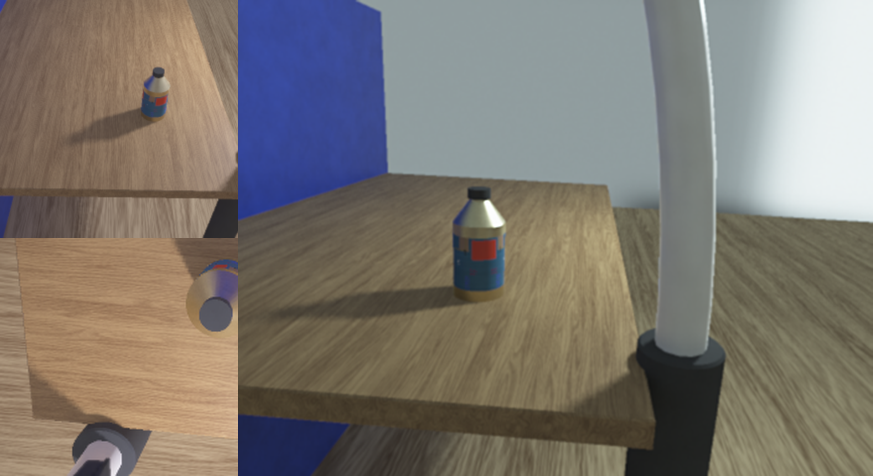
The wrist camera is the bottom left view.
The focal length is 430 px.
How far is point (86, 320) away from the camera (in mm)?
584

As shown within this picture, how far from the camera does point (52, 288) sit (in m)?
0.582

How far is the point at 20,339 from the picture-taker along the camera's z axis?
59.19 inches

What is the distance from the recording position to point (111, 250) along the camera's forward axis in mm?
543

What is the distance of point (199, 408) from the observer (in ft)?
1.894
